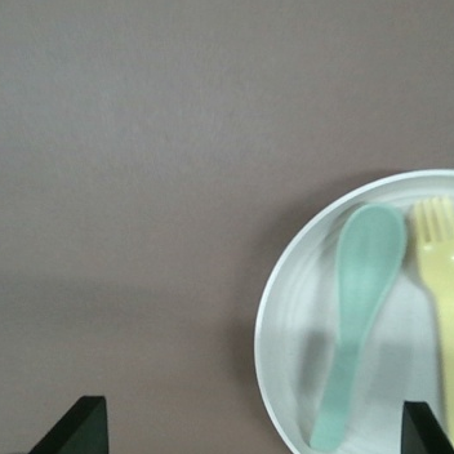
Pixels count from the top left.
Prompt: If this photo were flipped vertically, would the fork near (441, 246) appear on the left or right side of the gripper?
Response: right

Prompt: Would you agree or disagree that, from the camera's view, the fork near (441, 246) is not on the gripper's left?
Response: agree

